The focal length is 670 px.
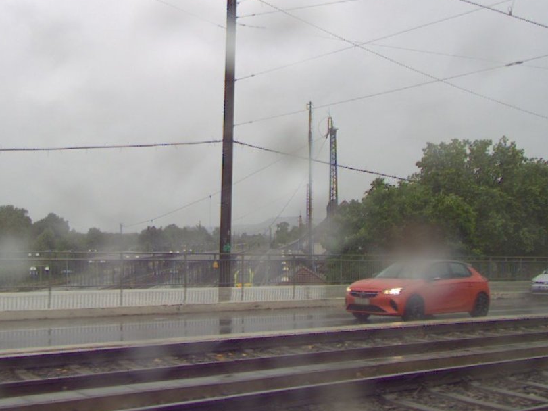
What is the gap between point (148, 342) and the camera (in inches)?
337

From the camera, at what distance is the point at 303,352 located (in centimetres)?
819

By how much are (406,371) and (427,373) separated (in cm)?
34

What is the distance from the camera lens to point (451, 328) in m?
12.4

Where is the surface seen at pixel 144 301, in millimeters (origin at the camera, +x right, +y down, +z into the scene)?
(-3472, 2488, 17520)

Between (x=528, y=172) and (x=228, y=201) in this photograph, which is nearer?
(x=228, y=201)

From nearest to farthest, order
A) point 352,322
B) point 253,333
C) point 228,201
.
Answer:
1. point 253,333
2. point 352,322
3. point 228,201

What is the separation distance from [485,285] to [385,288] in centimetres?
298

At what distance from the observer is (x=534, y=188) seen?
83.2 metres

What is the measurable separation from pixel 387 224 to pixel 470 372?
3073 centimetres

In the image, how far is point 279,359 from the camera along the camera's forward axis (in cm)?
799

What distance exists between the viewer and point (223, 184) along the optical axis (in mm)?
25551

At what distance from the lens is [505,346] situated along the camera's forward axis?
9426 millimetres

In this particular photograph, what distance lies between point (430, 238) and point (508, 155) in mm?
46368

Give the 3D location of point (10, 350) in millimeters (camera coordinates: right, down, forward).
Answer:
(-3363, 1785, 8058)

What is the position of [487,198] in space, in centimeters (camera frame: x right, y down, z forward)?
(2330, -65, 7945)

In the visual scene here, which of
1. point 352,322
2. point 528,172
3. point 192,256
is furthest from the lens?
point 528,172

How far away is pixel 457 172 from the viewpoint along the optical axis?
82.2 m

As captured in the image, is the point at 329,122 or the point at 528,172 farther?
the point at 528,172

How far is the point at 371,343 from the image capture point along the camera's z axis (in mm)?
9087

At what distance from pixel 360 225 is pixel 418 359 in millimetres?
30165

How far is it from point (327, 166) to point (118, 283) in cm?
3218

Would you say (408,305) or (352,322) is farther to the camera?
(408,305)
